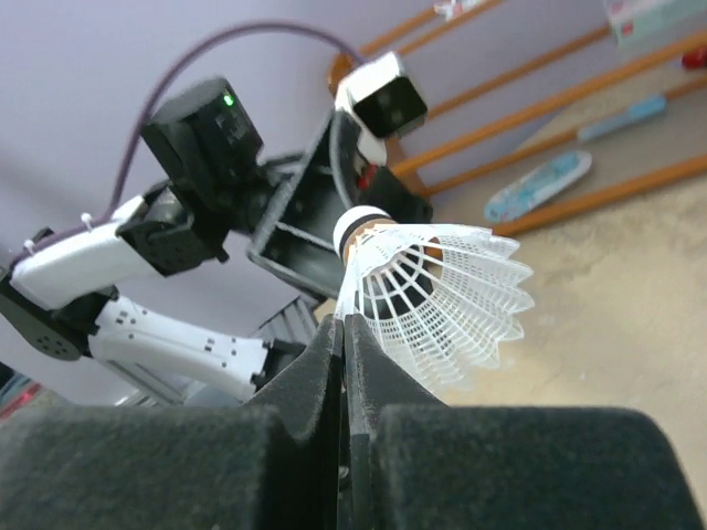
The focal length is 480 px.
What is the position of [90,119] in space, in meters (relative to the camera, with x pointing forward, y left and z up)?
(0.653, 0.361, 0.199)

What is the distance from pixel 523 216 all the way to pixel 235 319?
523 mm

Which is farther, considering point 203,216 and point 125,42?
point 125,42

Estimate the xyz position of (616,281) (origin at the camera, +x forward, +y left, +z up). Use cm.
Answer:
(56.0, -30.8, -1.9)

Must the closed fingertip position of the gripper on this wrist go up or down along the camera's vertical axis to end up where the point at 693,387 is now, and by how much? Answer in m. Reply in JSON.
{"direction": "down", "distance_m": 0.096}

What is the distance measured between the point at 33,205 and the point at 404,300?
70.8cm

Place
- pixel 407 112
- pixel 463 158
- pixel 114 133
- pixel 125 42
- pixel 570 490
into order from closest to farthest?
pixel 570 490 → pixel 407 112 → pixel 125 42 → pixel 114 133 → pixel 463 158

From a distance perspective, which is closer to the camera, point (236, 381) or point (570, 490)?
point (570, 490)

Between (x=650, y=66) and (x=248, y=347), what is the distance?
560 millimetres

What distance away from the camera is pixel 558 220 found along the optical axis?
0.67 meters

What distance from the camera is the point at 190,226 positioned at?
1.188ft

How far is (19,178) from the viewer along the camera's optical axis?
663 millimetres

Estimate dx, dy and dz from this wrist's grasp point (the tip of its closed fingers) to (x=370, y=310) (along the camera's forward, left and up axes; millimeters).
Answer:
(29, -9, 1)

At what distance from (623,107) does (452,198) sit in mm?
294

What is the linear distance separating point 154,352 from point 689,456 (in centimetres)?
53.4

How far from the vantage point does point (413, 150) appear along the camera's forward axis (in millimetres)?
796

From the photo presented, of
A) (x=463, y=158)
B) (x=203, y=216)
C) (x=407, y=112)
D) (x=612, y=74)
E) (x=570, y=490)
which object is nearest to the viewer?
(x=570, y=490)

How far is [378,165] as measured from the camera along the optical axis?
1.042 ft

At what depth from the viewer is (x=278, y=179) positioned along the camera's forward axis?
328 millimetres

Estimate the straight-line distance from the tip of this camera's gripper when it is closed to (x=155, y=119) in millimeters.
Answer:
242

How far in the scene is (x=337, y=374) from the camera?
3.94 inches

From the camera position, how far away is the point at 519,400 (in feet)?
1.73

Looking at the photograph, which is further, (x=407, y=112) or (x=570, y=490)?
(x=407, y=112)

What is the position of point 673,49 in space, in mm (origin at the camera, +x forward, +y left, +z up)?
(532, -354, 239)

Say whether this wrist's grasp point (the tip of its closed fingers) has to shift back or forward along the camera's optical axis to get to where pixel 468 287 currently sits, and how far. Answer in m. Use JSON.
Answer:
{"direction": "forward", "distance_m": 0.028}

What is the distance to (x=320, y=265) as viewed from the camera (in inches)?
9.92

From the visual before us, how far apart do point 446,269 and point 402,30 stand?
23.56 inches
